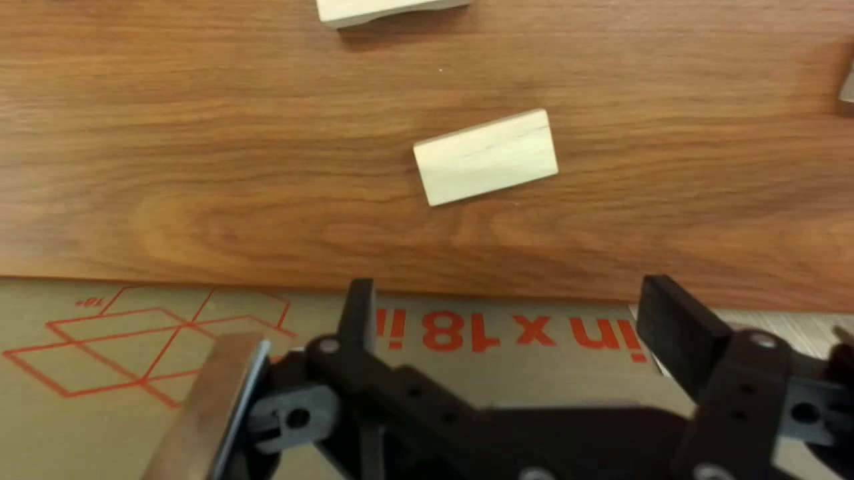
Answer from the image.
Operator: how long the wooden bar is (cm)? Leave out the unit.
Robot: 6.3
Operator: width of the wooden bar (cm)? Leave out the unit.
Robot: 3.1
